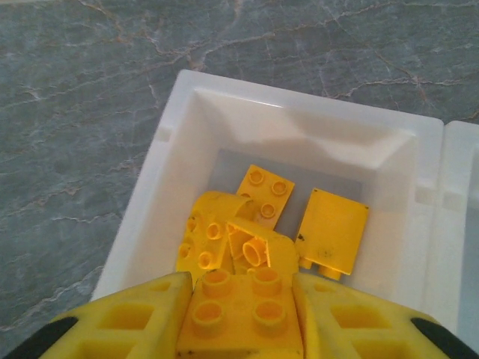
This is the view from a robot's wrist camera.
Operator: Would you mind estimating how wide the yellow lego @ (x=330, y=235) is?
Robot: I'd estimate 3.2 cm.
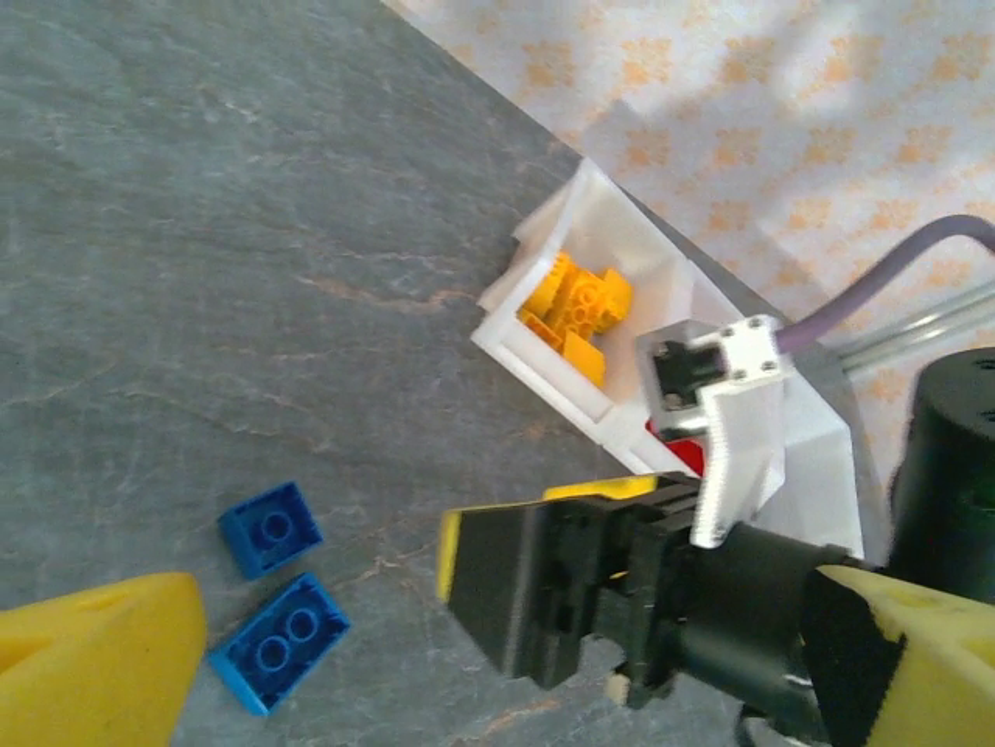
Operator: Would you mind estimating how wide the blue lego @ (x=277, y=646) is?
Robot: I'd estimate 3.4 cm.
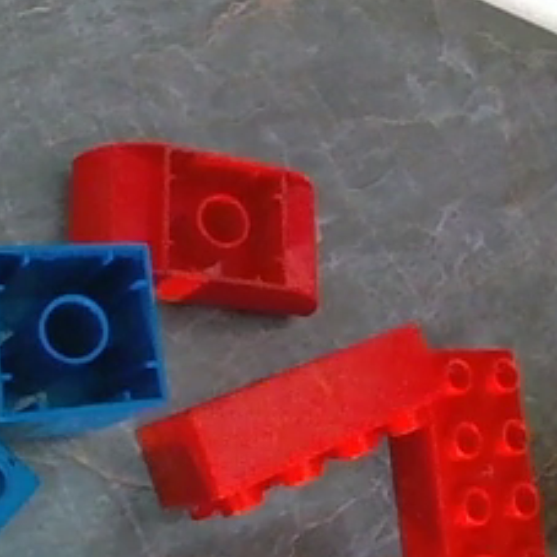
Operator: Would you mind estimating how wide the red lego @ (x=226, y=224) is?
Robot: I'd estimate 3.5 cm.
